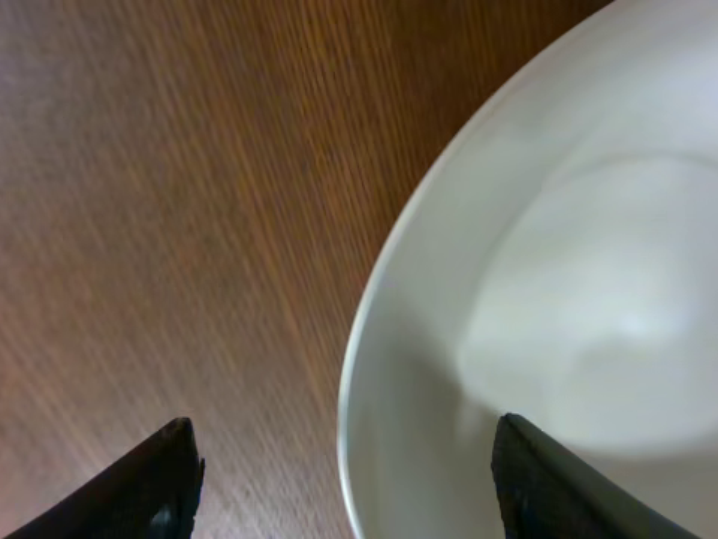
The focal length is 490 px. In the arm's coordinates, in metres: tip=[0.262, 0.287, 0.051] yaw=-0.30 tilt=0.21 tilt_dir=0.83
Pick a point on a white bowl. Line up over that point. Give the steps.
White bowl: at (597, 292)
Spot straight below the gripper: (331, 324)
Offset right in the image ≈ 0.087 m
Offset up in the image ≈ 0.011 m
Image right, in the arm's axes = (cos(yaw), sin(yaw)) = (cos(-0.30), sin(-0.30)) = (0.955, -0.296)
Image up, in the arm's axes = (-sin(yaw), cos(yaw)) = (0.296, 0.955)
Move = offset right × image right + offset up × image up = 0.087 × (0.955, -0.296) + 0.011 × (0.296, 0.955) = (0.086, -0.015) m
New position = tip + move = (0.262, 0.287) + (0.086, -0.015) = (0.348, 0.272) m
Distance to move = √(0.086² + (-0.015)²) = 0.087 m
Lined up before the move (within 0.02 m)? 0.087 ≥ 0.02, so no
